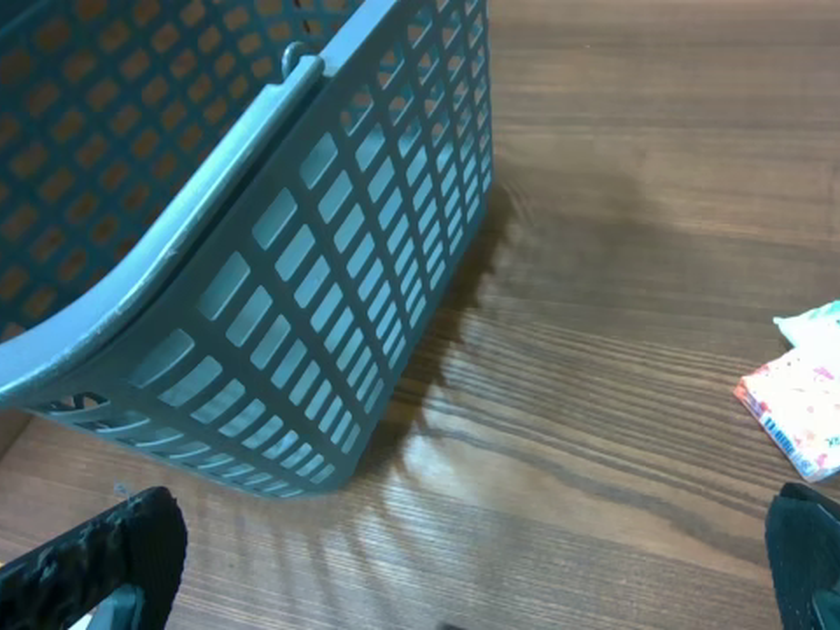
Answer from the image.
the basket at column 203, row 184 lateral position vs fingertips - 88 mm to the left
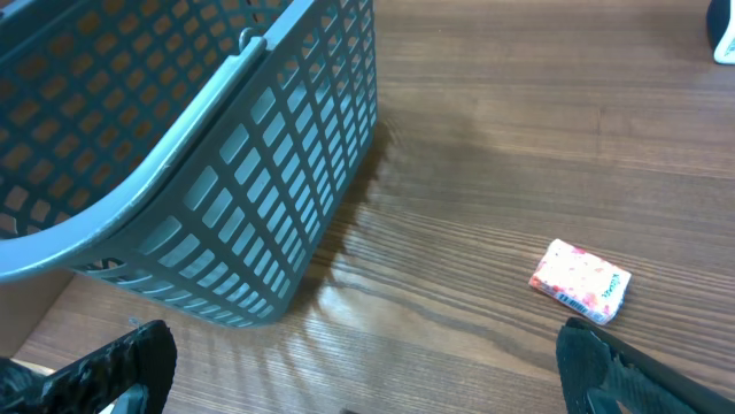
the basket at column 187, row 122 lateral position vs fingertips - 88 mm to the left
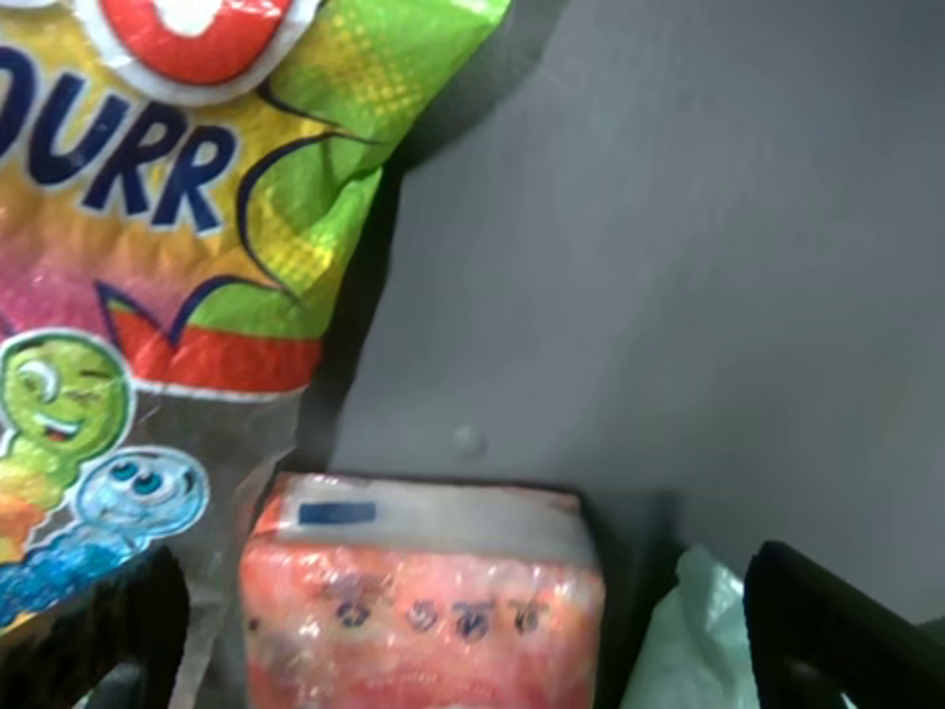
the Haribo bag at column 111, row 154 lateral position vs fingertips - 40 mm to the left
